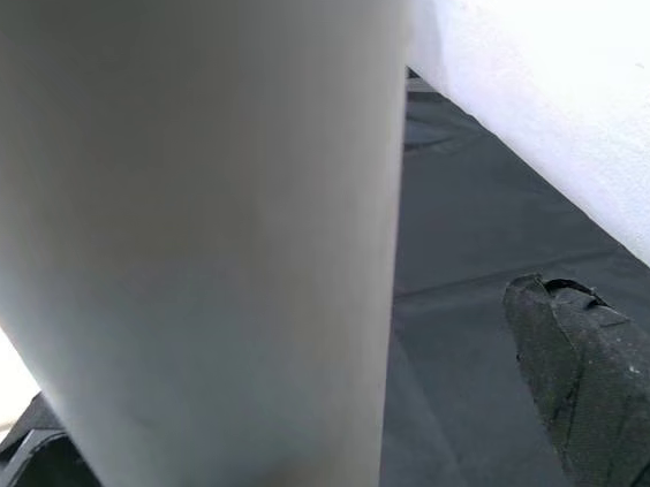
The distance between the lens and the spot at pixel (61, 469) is 60 millimeters.
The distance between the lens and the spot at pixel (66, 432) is 61 millimeters.
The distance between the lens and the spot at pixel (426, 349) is 307 millimeters.
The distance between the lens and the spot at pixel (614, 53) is 356 millimeters.
